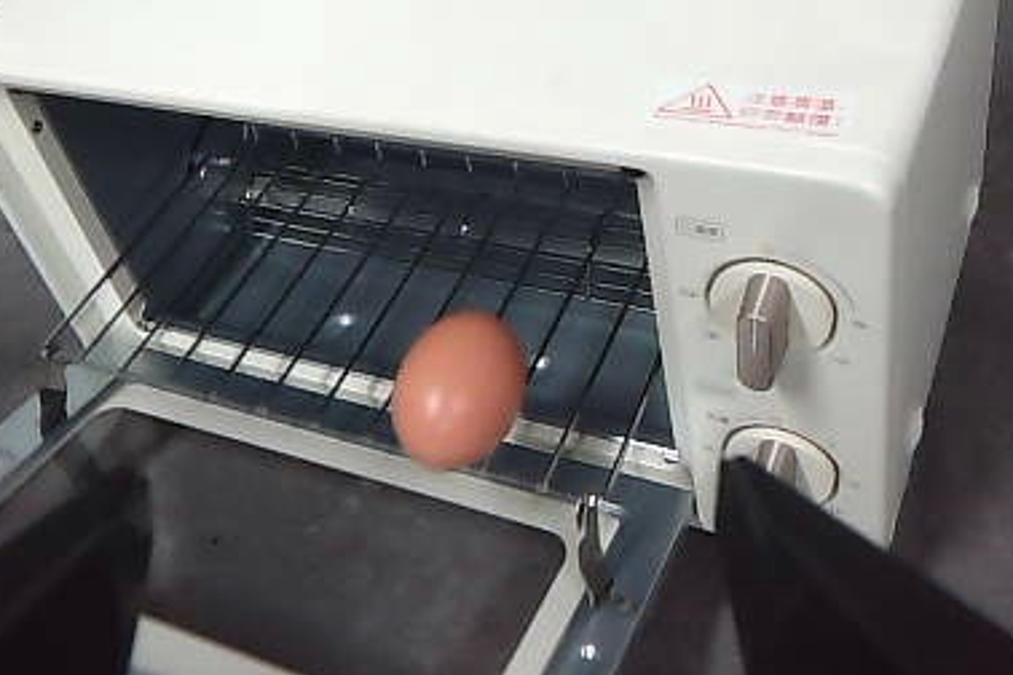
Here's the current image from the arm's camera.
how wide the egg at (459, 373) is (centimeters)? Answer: That'd be about 4.1cm.
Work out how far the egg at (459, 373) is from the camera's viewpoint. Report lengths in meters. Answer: Around 0.393m.
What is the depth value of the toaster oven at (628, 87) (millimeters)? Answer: About 354mm from the camera.
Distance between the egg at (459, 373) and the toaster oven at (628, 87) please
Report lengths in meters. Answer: My estimate is 0.109m.
